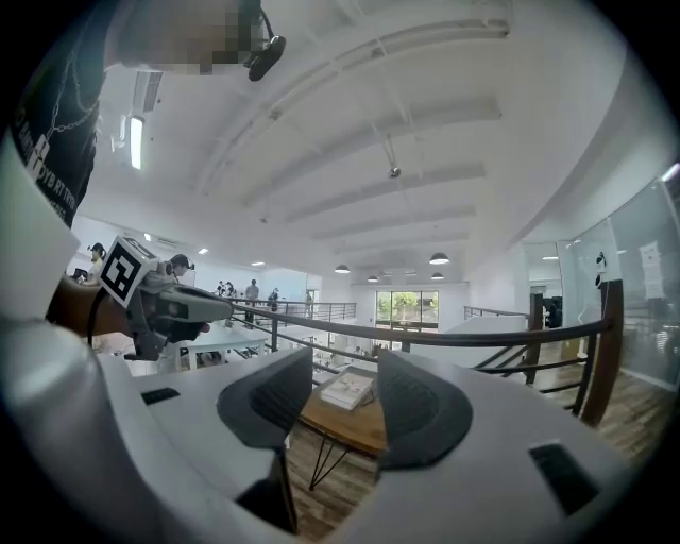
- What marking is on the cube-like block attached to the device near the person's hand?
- A black-and-white square marker pattern
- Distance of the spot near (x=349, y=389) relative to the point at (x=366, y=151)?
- Approximately 3.39 metres.
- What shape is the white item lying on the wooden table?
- It is rectangular.
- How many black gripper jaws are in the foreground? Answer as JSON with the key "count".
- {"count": 2}
